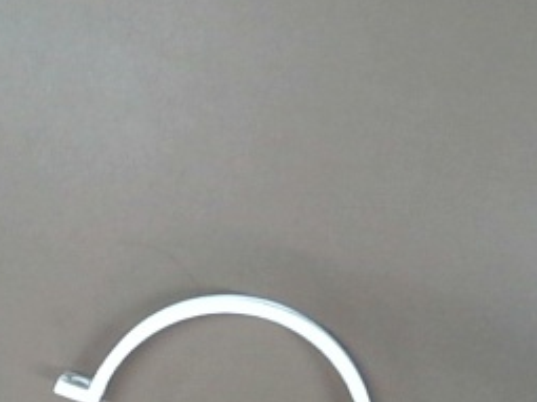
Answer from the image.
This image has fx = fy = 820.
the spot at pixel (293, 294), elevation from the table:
0.0 centimetres
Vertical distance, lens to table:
45.4 centimetres
